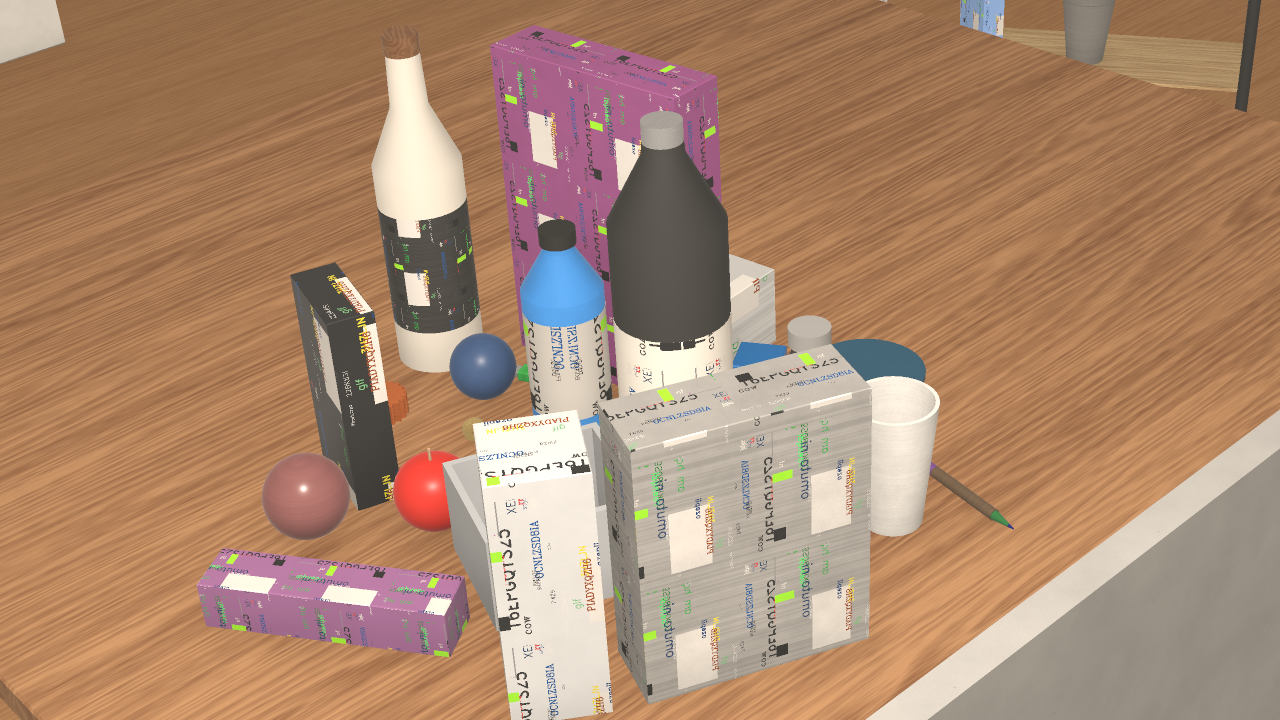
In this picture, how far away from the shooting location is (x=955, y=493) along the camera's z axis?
4.587ft

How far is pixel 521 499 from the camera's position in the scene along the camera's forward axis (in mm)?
1116

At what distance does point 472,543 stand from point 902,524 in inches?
12.59

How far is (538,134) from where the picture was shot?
1.483 m

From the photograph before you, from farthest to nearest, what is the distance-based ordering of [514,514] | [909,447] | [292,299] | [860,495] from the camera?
1. [292,299]
2. [909,447]
3. [860,495]
4. [514,514]

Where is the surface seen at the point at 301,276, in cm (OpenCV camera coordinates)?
(-26.0, -6.4, 140.1)

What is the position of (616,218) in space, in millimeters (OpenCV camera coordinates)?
(-17, -101, 1298)

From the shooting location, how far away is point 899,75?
2.082m

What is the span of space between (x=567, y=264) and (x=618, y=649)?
0.326m

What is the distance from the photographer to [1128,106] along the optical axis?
197.7 centimetres

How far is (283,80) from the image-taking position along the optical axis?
3913mm

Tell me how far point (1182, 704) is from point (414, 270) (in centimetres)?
76.7

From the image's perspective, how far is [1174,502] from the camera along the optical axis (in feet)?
3.113

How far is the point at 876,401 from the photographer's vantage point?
1.357 metres

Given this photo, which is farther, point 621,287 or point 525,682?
point 621,287

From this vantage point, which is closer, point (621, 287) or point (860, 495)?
point (860, 495)

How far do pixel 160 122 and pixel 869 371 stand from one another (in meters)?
2.558
